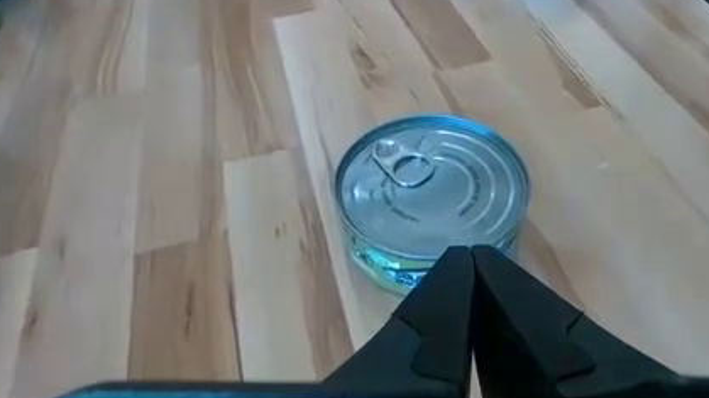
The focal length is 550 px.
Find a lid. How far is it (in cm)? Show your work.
Position in the image: (430, 178)
Edge pixels: (337, 187), (528, 187)
Span in the image = 528 − 337 = 191 px
True span ≈ 8.3 cm
Depth = focal length × true span / span in the image = 550 × 8.3 / 191 = 23.9 cm
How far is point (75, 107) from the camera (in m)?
0.33
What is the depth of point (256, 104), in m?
0.33
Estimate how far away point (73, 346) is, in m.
0.22
